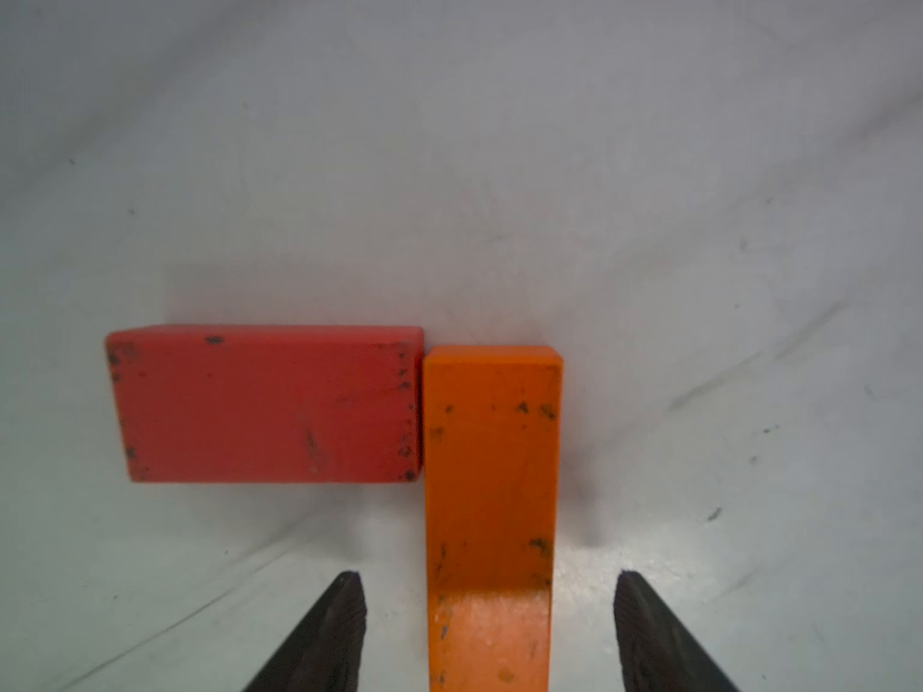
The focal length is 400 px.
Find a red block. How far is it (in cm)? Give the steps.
Position in the image: (264, 405)
Edges: (116, 404), (421, 404)
Size in pixels = 421 - 116 = 305 px
Real size: about 5.9 cm
Distance from the camera = focal length * real size / size in pixels = 400 * 5.9 / 305 = 7.7 cm
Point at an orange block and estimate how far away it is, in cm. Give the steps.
Position in the image: (492, 474)
Edges: (426, 532), (555, 532)
Size in pixels = 555 - 426 = 129 px
Real size: about 2.6 cm
Distance from the camera = focal length * real size / size in pixels = 400 * 2.6 / 129 = 8.1 cm
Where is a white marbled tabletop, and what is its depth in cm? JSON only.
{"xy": [758, 186], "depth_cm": 8.4}
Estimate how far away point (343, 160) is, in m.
0.082
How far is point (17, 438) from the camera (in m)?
0.093
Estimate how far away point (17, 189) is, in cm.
8.3
